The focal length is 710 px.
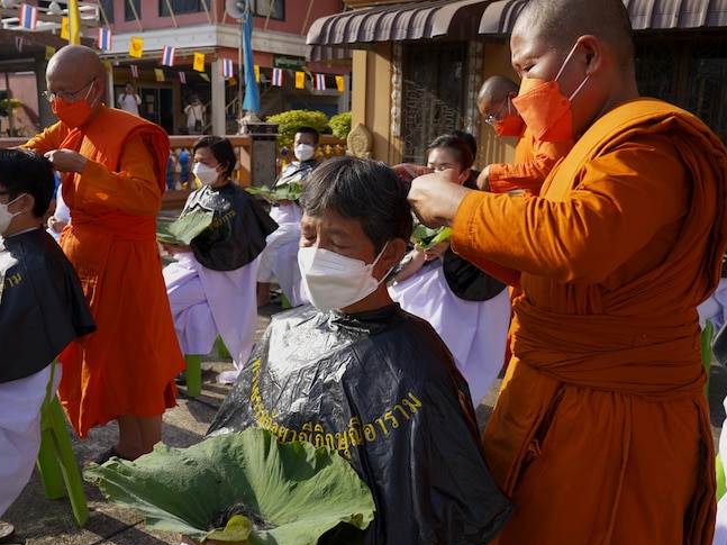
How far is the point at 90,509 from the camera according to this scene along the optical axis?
10.6ft

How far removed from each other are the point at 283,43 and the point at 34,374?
67.8ft

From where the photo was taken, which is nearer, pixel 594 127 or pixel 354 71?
pixel 594 127

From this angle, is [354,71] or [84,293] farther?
[354,71]

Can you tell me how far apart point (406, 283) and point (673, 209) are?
2977 mm

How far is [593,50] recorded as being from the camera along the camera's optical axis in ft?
4.85

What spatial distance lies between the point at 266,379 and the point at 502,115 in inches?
124

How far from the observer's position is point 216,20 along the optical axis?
20.2 metres

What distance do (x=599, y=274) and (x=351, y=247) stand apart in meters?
0.61

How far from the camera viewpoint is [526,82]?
152cm

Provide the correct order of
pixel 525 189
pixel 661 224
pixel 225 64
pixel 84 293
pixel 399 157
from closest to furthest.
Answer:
pixel 661 224, pixel 525 189, pixel 84 293, pixel 399 157, pixel 225 64

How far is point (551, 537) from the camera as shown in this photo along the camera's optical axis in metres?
1.58

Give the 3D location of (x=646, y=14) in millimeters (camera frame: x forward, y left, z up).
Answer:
(6352, -2542, 2318)

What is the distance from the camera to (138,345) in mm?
3362

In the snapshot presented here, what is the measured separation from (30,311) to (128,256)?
2.37ft

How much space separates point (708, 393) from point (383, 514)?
4.04 meters

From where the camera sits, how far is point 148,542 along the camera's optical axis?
2.99 m

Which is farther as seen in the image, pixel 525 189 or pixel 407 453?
pixel 525 189

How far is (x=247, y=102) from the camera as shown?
11189mm

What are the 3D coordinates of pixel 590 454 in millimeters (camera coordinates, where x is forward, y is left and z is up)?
(1551, -503, -403)

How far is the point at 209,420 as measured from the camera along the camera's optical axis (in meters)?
4.26

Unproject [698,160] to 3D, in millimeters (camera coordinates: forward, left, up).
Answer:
(1371, -653, 219)

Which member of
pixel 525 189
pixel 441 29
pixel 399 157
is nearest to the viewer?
pixel 525 189
